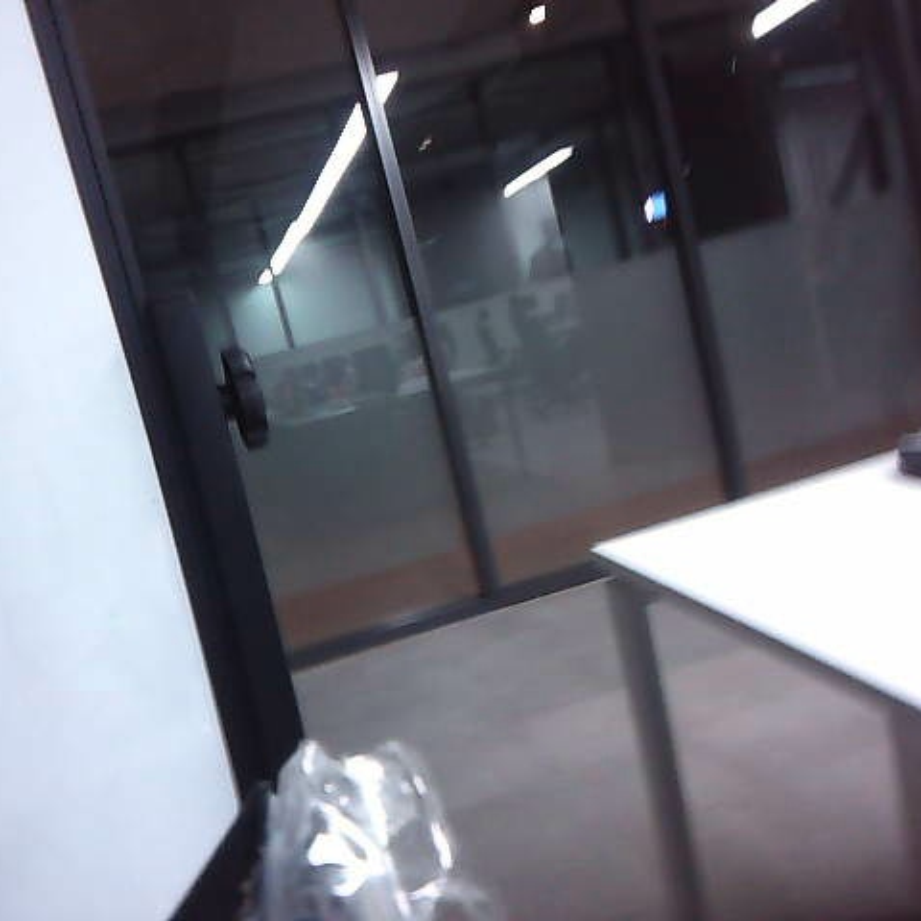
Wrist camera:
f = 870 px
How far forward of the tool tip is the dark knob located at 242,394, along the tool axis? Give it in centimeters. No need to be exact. 32
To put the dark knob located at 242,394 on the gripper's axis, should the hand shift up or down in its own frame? down
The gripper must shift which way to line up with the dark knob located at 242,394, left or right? left
